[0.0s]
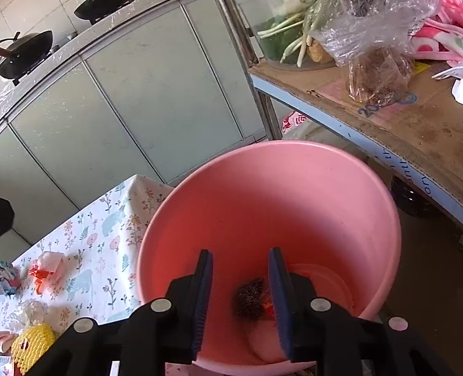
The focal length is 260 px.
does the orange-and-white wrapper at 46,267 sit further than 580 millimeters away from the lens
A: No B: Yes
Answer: A
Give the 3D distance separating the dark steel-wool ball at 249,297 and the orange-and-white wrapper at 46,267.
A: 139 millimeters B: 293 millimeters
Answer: B
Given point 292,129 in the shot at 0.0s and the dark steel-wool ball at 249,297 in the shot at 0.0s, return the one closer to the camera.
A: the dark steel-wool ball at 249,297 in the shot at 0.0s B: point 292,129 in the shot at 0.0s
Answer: A
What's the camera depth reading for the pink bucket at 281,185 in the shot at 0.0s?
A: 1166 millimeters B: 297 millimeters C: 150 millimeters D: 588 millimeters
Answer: B
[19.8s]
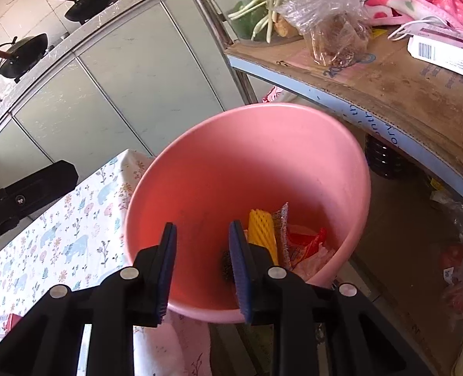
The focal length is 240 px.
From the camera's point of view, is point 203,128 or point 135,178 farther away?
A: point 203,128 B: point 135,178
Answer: B
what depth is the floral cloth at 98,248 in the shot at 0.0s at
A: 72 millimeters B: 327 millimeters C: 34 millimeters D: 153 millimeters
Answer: B
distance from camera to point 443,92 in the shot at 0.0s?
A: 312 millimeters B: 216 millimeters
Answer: B
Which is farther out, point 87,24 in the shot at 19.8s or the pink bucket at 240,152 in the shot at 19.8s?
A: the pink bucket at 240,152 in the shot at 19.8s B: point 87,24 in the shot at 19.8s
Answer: B
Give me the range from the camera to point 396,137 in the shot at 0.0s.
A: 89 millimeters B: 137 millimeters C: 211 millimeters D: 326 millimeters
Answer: C
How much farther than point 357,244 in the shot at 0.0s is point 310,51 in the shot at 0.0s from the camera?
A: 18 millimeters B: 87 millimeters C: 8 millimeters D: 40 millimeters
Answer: B
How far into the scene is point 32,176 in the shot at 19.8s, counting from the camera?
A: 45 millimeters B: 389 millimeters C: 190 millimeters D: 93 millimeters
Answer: D
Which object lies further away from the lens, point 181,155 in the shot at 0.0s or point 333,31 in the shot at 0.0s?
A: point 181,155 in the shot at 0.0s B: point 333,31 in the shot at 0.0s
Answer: A
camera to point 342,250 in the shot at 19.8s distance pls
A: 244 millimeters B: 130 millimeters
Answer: B
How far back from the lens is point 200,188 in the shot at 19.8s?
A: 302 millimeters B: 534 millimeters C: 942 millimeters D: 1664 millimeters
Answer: A
